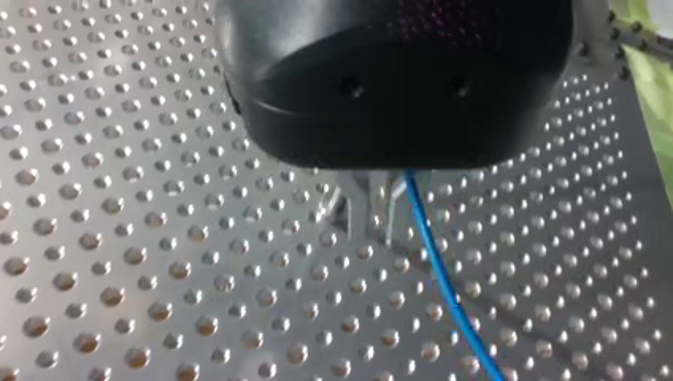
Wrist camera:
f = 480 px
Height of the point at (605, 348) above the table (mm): 0
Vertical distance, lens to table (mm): 206
